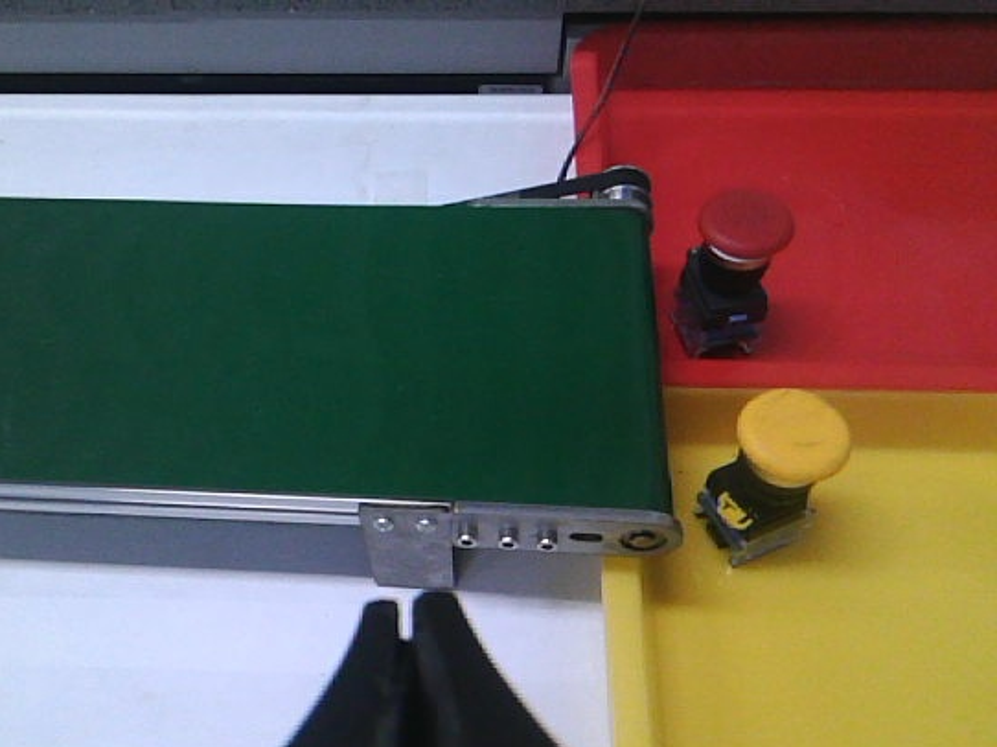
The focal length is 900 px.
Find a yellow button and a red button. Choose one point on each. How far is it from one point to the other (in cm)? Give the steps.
Yellow button: pixel (795, 440), depth: about 31.8 cm
Red button: pixel (745, 225), depth: about 37.6 cm
Difference across the image: about 8.8 cm
Depth difference = 37.6 - 31.8 = 5.8 cm
Straight-line distance = sqrt(difference across the image^2 + depth difference^2) = sqrt(8.8^2 + 5.8^2) = 10.5 cm
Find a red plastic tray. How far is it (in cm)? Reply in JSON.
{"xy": [863, 120], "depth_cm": 51.8}
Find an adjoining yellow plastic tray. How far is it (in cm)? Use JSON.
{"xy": [806, 690], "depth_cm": 34.4}
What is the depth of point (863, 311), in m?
0.44
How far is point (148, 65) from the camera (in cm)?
56.6
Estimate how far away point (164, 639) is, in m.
0.37
